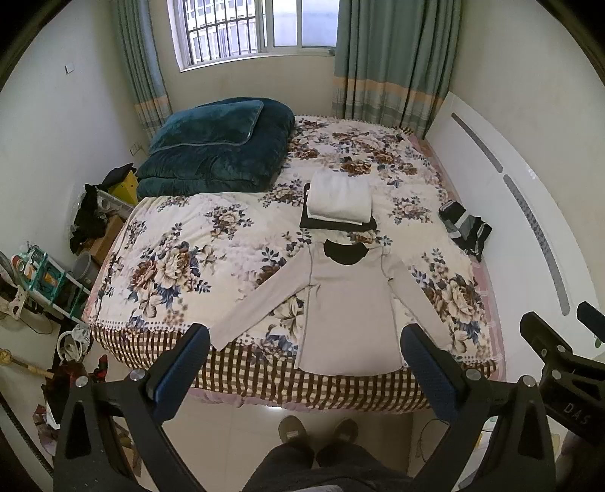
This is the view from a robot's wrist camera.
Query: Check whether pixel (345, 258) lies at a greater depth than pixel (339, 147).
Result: No.
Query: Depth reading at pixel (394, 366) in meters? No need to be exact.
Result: Roughly 0.65 metres.
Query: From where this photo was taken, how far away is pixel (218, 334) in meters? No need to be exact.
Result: Roughly 0.69 metres.
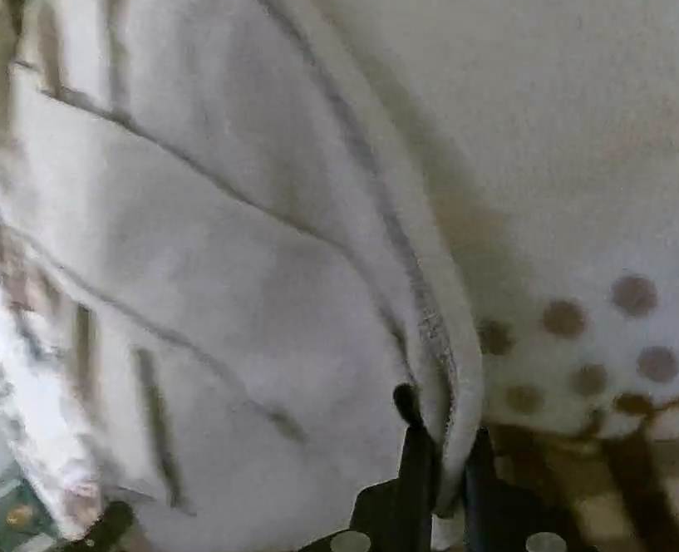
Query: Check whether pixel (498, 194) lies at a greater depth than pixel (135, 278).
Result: No.
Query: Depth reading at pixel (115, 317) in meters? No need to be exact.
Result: Roughly 0.21 metres.
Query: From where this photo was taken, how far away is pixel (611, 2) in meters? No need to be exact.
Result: Roughly 0.08 metres.
